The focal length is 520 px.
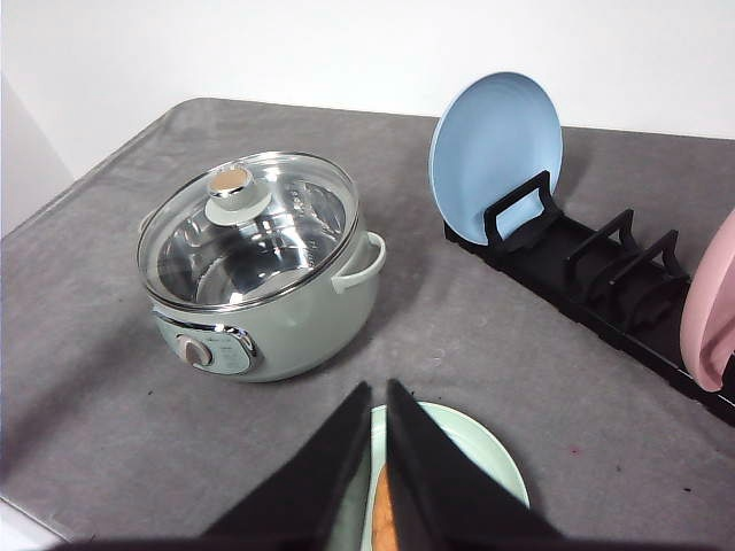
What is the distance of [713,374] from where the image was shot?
0.455 m

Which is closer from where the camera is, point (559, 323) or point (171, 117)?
point (559, 323)

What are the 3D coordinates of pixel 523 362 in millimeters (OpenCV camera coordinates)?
(151, 92, 541)

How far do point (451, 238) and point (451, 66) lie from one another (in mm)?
336

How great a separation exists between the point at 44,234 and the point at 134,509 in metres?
0.562

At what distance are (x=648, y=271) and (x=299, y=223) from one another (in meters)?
0.403

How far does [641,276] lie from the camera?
0.574 meters

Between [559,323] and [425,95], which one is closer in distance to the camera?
[559,323]

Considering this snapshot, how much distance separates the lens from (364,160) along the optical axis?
0.859 meters

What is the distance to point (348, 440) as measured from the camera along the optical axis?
0.094 meters

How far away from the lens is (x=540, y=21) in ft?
2.442

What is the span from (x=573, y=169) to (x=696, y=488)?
1.500 ft

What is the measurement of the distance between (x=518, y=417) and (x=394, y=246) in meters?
0.288

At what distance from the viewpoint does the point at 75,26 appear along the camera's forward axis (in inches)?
45.29

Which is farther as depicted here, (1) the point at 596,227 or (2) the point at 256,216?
(1) the point at 596,227

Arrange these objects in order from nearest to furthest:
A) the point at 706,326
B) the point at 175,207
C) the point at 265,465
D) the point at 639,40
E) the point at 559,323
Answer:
the point at 706,326, the point at 265,465, the point at 559,323, the point at 175,207, the point at 639,40

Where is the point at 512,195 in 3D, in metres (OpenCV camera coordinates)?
(0.160, -0.093, 0.615)

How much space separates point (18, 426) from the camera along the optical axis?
1.937 feet

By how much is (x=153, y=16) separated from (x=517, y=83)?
807 mm

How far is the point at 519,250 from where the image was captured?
2.081 ft

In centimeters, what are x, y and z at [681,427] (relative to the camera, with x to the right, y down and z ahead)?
(27.2, 13.8, 46.7)

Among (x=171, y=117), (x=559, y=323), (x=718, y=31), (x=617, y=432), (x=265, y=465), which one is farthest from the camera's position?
(x=171, y=117)

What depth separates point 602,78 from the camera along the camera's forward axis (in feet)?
2.504
